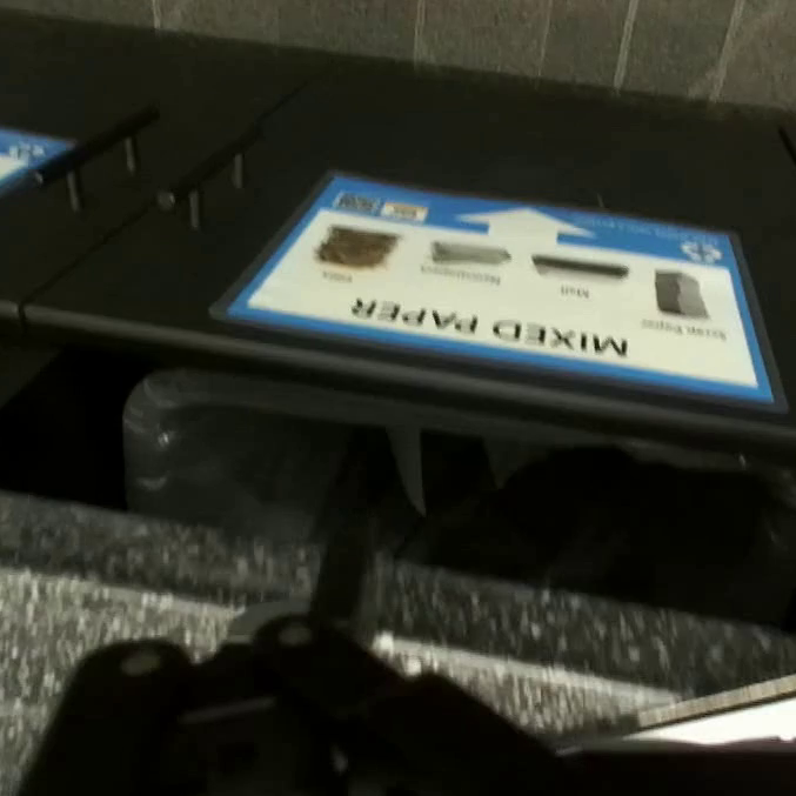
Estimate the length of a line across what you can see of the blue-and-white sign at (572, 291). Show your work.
True size ~ 29.1 cm
Endpoints: (277, 243), (760, 322)
Apparent size = sqrt((760 - 277)**2 + (322 - 243)**2) = 489 px
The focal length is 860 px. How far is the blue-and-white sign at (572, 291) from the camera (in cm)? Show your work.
Depth = focal length * true size / apparent size = 860 * 29.1 / 489 = 51.2 cm
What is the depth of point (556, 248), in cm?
55.9
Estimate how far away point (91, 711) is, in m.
0.098
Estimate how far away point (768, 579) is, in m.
0.468
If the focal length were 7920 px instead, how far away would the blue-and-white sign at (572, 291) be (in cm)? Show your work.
Depth = focal length * true size / apparent size = 7920 * 29.1 / 489 = 471.3 cm
